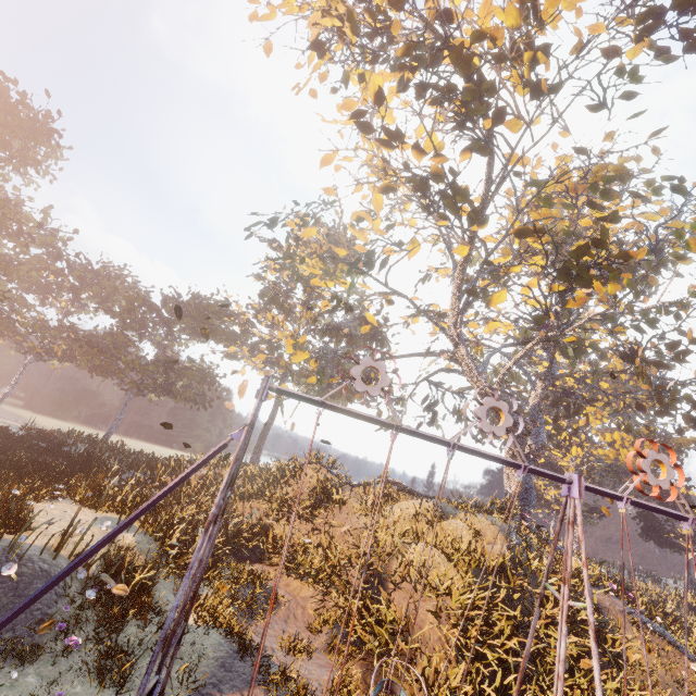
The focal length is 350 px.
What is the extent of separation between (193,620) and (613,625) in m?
14.9

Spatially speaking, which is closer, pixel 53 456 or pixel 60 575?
pixel 60 575

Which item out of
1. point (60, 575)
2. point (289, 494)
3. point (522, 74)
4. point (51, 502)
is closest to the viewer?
point (60, 575)

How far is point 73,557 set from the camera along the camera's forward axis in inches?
372

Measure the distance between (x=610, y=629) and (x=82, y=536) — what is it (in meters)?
18.3

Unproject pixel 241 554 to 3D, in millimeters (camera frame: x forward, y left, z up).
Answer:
(15828, 4823, -9373)

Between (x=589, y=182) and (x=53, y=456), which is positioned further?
(x=53, y=456)

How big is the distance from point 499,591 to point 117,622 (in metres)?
11.6

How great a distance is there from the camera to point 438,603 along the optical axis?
35.3ft

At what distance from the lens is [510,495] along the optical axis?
2186 centimetres

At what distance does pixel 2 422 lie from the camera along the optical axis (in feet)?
88.9

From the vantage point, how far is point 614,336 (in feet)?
66.4

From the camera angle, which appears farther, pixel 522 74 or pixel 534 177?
pixel 534 177

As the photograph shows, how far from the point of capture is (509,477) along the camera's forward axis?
2242 centimetres

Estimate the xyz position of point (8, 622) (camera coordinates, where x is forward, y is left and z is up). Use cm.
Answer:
(467, 456, -368)

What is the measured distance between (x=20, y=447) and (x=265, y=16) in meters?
23.7

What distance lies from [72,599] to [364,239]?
14.2 m

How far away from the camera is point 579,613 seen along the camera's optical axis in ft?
40.9

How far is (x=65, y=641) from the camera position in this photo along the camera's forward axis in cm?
714

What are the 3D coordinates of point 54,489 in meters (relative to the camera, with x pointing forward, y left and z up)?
(13.02, 10.97, -5.31)

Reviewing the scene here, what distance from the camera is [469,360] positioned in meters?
19.1

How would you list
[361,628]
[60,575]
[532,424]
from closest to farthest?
[60,575]
[361,628]
[532,424]

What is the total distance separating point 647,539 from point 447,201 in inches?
1971
